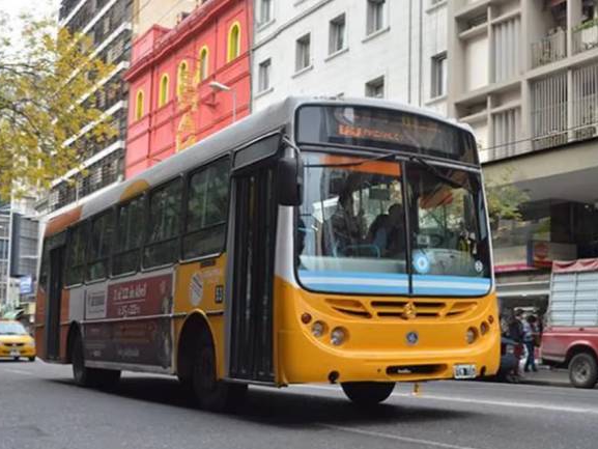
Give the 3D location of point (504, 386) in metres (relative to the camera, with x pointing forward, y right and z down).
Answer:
(18.96, 4.29, 3.38)

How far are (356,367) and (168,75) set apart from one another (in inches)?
1645

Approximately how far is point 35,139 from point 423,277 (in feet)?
38.3

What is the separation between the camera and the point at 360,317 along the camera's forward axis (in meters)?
8.71

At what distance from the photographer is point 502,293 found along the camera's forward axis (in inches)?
1105

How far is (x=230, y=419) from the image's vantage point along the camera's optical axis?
375 inches

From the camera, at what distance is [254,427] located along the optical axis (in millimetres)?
8825

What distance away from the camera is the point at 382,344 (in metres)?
8.77

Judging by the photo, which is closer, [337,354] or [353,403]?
[337,354]

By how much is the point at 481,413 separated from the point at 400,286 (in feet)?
7.07

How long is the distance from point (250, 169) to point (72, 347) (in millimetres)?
7566

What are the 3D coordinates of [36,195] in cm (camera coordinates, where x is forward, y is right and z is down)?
(2028, -589, -65)

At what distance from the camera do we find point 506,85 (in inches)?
1031

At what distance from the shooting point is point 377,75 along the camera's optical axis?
31.8 metres

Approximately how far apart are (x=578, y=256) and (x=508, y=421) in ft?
64.4

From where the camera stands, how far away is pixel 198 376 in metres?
10.6

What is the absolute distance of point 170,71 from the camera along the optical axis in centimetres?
4832

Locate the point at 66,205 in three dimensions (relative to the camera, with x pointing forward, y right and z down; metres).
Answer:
(67.35, -17.32, -1.39)

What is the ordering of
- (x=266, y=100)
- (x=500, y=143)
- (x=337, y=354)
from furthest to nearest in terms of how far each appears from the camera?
(x=266, y=100) > (x=500, y=143) > (x=337, y=354)

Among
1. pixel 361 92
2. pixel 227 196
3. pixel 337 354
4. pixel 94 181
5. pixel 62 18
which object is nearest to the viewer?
pixel 337 354

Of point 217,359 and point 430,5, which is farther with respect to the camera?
point 430,5

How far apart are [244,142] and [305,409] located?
3.29m
